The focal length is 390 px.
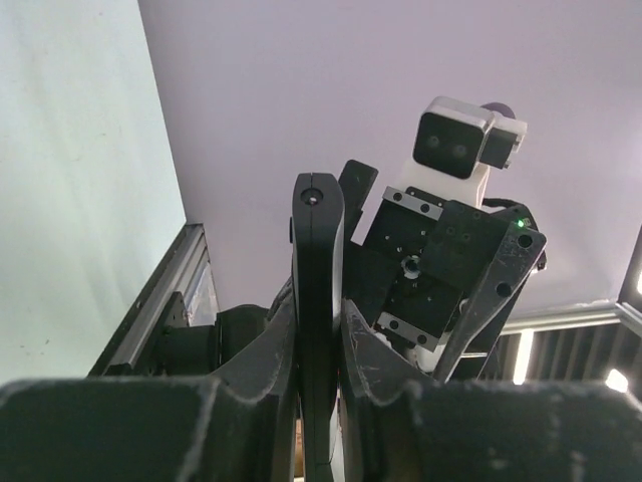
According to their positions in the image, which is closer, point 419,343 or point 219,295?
point 419,343

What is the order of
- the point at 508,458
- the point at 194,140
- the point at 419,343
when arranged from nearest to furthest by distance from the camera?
1. the point at 508,458
2. the point at 419,343
3. the point at 194,140

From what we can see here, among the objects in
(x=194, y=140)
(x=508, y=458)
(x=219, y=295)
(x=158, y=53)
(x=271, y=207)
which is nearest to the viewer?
(x=508, y=458)

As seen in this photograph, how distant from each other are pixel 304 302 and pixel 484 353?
0.171 metres

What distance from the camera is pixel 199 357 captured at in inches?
18.04

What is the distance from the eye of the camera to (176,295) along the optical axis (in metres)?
0.543

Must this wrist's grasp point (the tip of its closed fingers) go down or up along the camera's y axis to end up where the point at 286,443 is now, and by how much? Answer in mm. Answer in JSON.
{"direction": "down", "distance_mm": 23}

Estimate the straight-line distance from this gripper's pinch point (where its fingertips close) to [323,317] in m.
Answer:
0.048

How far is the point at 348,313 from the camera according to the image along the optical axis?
0.125 metres

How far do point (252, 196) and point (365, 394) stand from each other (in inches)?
26.91

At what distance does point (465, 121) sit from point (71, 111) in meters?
0.330

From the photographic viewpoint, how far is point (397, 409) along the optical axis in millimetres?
41

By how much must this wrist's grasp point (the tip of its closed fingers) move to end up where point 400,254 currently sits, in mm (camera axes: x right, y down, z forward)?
(54, -11, 117)

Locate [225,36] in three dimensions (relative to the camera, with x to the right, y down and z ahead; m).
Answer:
(-0.154, -0.322, 0.604)

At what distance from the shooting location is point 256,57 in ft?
2.035

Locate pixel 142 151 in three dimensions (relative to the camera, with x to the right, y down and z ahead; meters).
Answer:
(-0.231, -0.118, 0.495)

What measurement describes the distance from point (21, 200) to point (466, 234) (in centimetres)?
30.4

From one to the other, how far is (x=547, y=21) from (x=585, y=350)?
116.63 inches

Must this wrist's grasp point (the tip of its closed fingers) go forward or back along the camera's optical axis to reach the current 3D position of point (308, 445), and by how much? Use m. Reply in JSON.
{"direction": "back", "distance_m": 0.029}

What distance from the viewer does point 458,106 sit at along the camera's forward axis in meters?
0.245

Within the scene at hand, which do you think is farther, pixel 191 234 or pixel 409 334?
pixel 191 234

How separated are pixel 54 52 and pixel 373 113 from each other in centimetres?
46.9

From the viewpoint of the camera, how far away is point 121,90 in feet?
1.474

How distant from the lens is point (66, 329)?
1.017ft

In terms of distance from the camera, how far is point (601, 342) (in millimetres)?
2680

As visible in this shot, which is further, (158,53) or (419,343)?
(158,53)

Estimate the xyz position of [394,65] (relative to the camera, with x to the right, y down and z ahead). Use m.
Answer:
(0.115, -0.292, 0.638)
